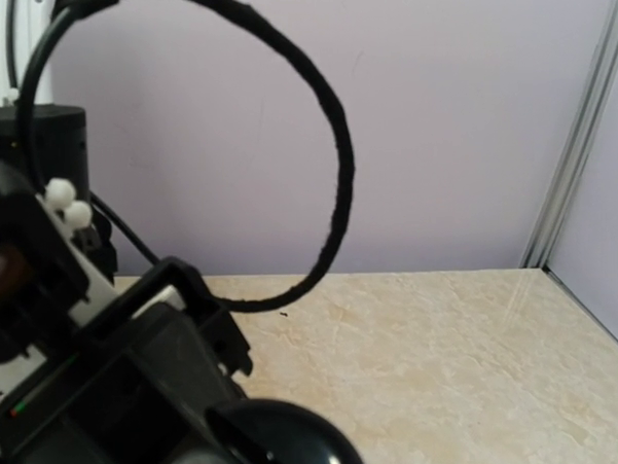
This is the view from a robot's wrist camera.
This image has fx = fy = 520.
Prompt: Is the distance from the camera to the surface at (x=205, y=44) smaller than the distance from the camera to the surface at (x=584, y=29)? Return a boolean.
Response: True

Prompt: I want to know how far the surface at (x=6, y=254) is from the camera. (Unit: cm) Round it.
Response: 10 centimeters

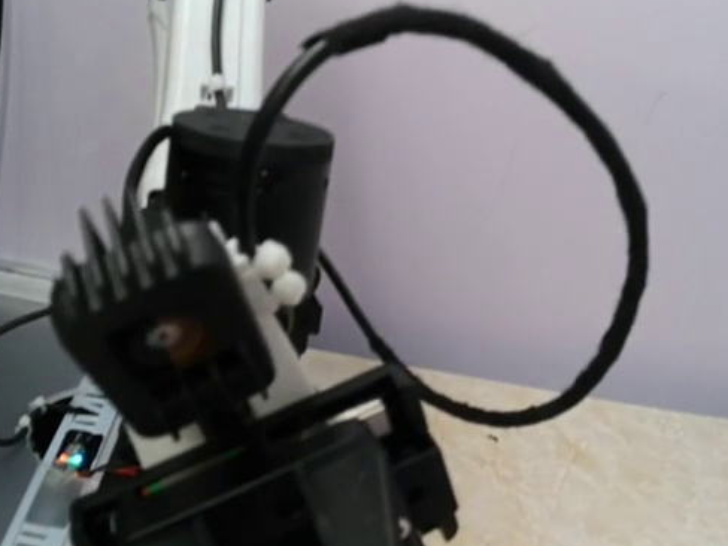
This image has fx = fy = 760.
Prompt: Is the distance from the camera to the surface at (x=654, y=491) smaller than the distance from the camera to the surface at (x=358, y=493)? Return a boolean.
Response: False

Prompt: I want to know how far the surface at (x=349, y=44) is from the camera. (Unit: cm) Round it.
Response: 15 centimeters

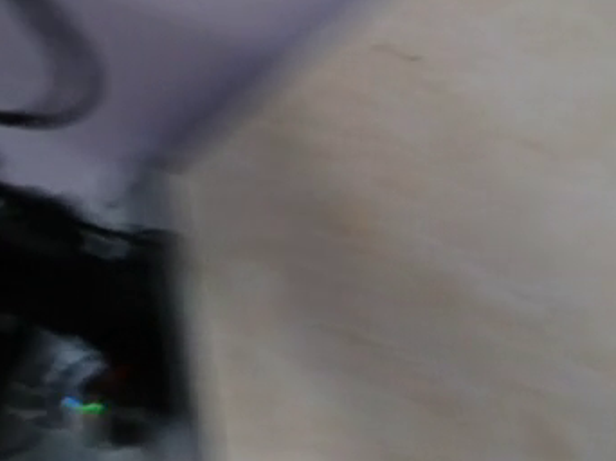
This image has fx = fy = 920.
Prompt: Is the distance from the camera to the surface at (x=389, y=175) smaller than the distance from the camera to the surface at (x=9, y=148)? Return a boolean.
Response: True

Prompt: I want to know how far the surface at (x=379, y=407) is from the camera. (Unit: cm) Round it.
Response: 47 centimeters

